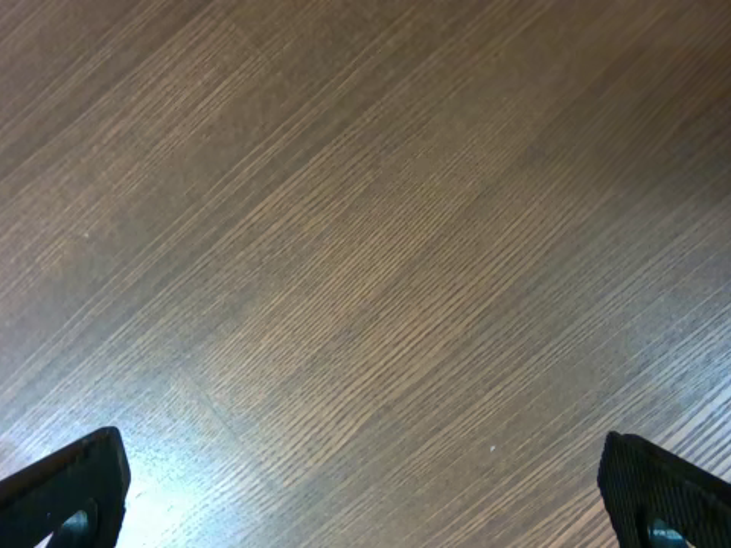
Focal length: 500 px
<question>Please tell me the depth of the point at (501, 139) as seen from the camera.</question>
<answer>About 29 centimetres</answer>
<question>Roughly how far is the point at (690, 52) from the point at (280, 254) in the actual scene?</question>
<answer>About 27 centimetres</answer>
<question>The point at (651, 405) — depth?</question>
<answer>About 27 centimetres</answer>
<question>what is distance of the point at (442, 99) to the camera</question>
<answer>About 29 centimetres</answer>
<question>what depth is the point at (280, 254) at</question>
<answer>About 30 centimetres</answer>
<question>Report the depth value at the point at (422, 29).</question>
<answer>About 29 centimetres</answer>
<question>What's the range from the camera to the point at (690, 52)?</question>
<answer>About 28 centimetres</answer>
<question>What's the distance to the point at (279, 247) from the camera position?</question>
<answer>About 30 centimetres</answer>
